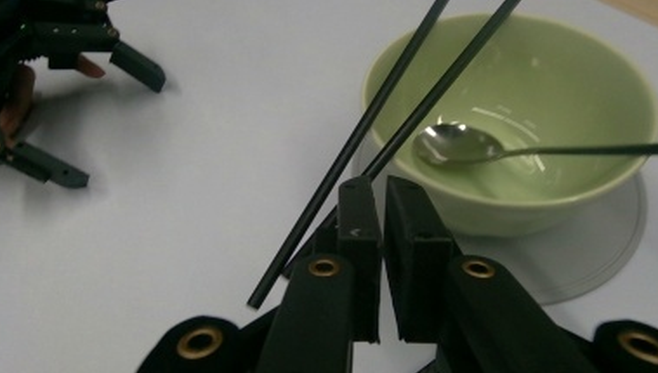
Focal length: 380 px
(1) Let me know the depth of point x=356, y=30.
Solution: approx. 12.6 in
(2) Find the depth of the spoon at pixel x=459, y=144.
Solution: approx. 8.2 in
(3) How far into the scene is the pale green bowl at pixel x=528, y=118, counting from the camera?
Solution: approx. 8.2 in
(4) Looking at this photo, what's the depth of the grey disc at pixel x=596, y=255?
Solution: approx. 7.1 in
